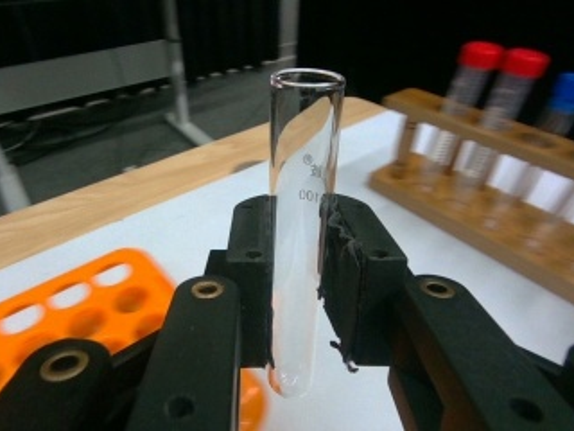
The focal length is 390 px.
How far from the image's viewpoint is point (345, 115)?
20.81 inches

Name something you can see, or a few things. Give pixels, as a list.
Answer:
- upright glass tube [304,180]

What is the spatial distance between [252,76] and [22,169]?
1.426 metres

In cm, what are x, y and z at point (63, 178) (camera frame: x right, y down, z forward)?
(-85.8, -14.1, 143.9)

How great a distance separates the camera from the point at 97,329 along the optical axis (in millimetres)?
173

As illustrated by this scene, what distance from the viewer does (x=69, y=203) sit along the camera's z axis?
0.351 meters

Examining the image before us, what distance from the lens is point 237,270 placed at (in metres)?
0.076

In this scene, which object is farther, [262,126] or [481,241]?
[262,126]

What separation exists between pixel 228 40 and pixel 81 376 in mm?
2431

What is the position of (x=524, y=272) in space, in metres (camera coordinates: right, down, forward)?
(0.164, 0.039, 0.279)

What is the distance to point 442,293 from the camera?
0.073 metres

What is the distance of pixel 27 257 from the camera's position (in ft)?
0.964

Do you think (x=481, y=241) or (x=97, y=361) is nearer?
(x=97, y=361)

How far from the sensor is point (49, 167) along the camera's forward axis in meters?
1.490

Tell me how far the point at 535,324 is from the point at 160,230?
0.262 m

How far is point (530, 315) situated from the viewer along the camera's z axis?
25.5cm

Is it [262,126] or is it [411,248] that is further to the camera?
[262,126]

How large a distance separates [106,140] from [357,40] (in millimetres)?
1148
